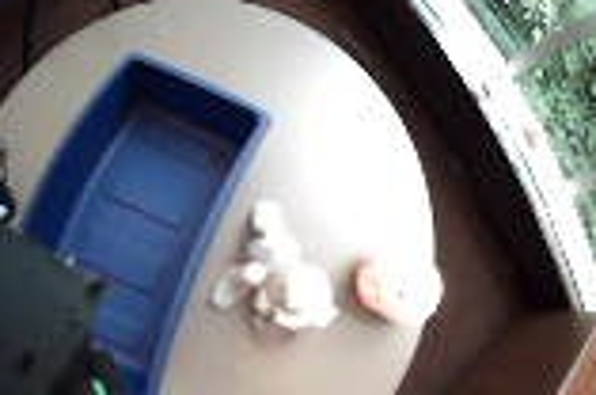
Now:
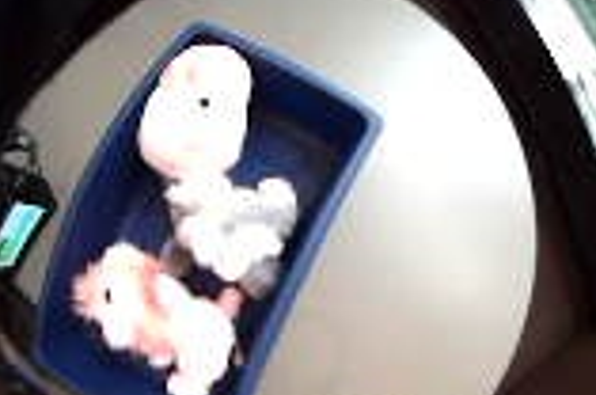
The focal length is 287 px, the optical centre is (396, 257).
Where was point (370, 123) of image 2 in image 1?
[259, 122]
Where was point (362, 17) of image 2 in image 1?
[265, 45]
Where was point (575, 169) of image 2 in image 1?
[486, 169]
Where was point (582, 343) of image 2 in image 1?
[519, 329]
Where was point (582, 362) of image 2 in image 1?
[521, 346]
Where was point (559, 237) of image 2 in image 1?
[482, 233]
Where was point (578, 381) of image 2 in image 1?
[519, 363]
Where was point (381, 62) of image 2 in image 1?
[280, 81]
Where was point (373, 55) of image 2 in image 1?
[274, 75]
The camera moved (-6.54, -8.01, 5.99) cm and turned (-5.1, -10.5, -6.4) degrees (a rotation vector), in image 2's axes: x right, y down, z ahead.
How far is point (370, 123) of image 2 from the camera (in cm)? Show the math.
Same point in image 1: (259, 122)
Lens distortion: too large to triangulate
Depth by eye: about 26.9 cm
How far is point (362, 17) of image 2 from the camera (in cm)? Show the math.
Same point in image 1: (265, 45)
Lens distortion: too large to triangulate
Depth by eye: about 36.2 cm
